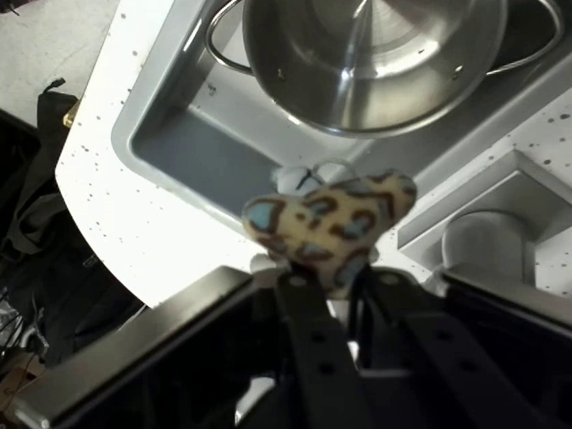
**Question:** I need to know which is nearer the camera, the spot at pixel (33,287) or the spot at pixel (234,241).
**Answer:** The spot at pixel (234,241).

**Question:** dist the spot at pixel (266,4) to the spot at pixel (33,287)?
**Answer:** 87.8 cm.

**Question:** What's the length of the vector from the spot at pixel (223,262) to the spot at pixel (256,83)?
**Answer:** 15.2 cm.

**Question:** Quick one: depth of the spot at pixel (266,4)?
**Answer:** 27.8 cm.

